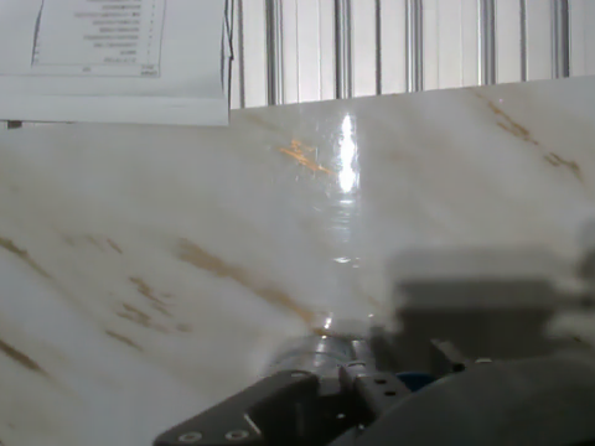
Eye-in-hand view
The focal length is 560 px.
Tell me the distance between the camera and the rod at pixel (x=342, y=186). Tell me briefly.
Its depth is about 36.3 cm.
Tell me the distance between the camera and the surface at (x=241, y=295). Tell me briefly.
Its depth is about 37.1 cm.
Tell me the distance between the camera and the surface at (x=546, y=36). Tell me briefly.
Its depth is about 34.9 cm.
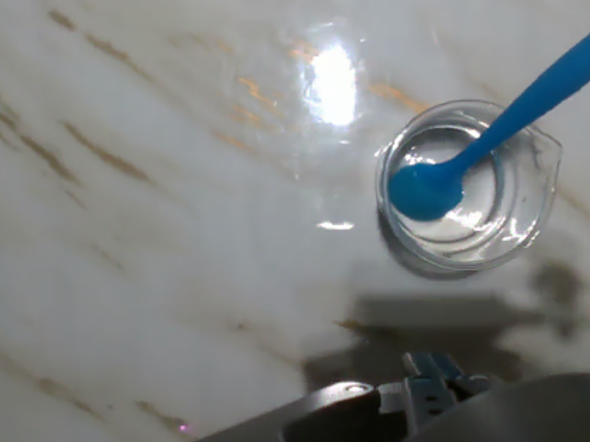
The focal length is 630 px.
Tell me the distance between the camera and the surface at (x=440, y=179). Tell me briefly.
Its depth is about 35.8 cm.
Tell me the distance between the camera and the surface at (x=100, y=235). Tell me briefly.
Its depth is about 43.5 cm.
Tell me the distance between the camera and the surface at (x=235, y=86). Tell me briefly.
Its depth is about 42.2 cm.
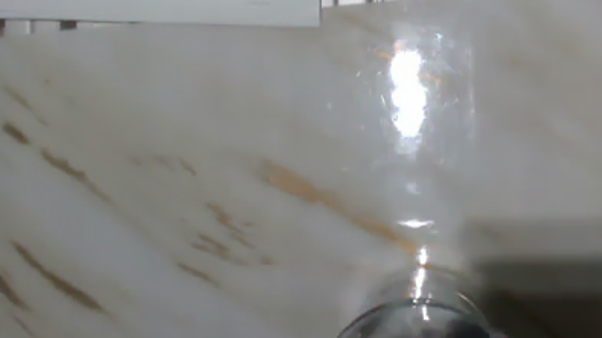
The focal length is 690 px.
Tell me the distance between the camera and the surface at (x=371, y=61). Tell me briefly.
Its depth is about 38.8 cm.
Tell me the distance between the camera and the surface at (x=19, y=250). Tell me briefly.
Its depth is about 42.7 cm.
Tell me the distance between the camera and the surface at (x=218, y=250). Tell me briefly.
Its depth is about 40.5 cm.
